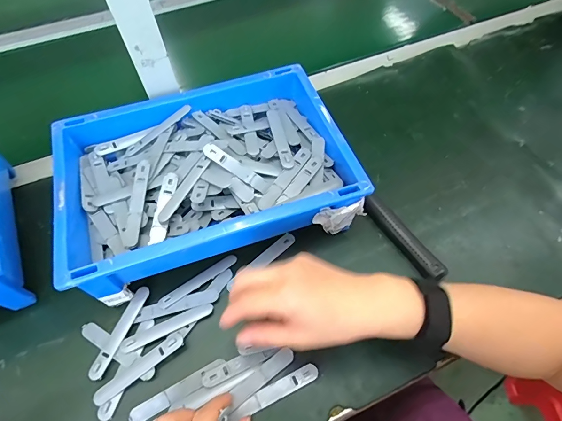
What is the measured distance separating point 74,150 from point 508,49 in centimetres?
70.0

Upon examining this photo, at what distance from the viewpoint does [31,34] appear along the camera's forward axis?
667mm

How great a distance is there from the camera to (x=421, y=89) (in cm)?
55.9

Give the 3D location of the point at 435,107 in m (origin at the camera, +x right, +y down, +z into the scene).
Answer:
(0.238, -0.158, 0.547)

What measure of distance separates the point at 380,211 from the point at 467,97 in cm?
28.1

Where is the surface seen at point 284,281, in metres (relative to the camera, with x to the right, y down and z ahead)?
(0.003, 0.056, 0.281)

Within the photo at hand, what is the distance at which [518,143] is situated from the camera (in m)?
0.50

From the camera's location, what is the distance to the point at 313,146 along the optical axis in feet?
1.38

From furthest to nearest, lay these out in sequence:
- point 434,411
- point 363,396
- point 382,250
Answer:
point 434,411 > point 382,250 > point 363,396

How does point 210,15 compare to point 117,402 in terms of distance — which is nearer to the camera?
point 117,402

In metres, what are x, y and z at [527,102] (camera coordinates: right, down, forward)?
(0.387, -0.169, 0.558)

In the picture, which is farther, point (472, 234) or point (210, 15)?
point (210, 15)

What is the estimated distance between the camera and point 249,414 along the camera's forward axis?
32.3cm

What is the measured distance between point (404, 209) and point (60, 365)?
40.9cm

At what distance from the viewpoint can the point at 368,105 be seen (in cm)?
54.2

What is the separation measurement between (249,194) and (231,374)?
0.18 meters

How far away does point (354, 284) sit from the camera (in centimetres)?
28.7

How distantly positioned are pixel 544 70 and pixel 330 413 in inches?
24.87

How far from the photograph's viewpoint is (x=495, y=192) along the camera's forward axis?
45.7 cm

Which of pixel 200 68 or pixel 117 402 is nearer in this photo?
pixel 117 402

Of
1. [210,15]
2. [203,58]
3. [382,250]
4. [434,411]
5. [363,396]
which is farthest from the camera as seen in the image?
[203,58]

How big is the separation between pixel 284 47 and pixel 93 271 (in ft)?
6.42

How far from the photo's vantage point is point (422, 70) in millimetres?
574
